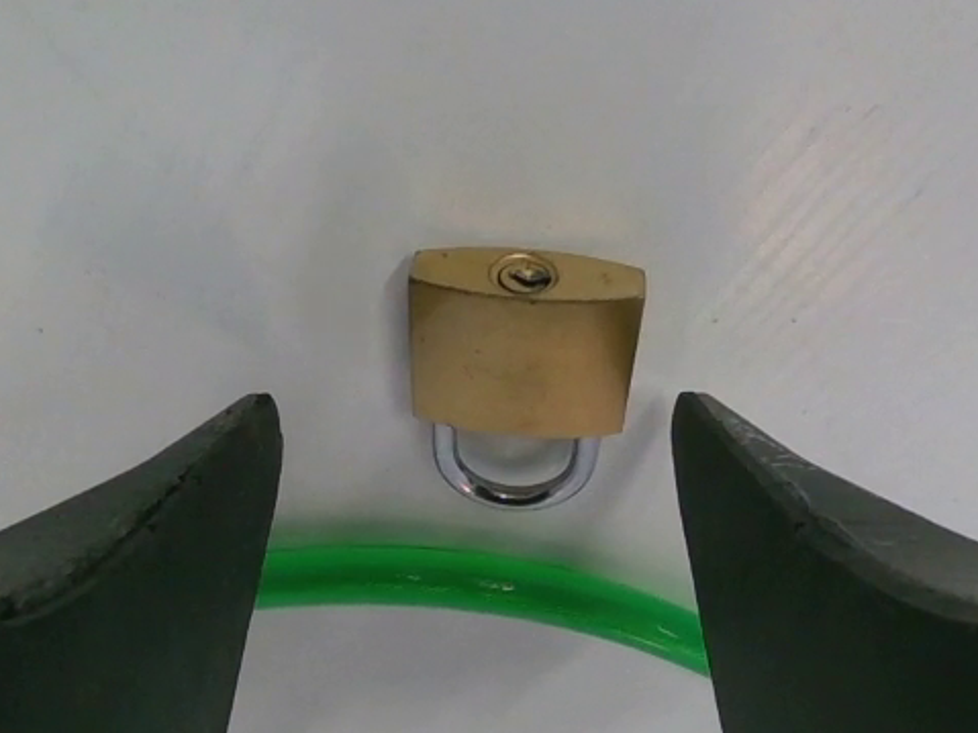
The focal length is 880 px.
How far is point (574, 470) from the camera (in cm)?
17.2
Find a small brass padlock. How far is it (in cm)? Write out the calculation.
Pixel: (523, 311)
Opposite edges: (411, 371), (627, 385)
Apparent size = √((627 - 411)² + (385 - 371)²) = 216 px
Real size ≈ 3.6 cm
Distance = focal length × real size / apparent size = 880 × 3.6 / 216 = 14.7 cm
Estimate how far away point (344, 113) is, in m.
0.132
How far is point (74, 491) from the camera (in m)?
0.188
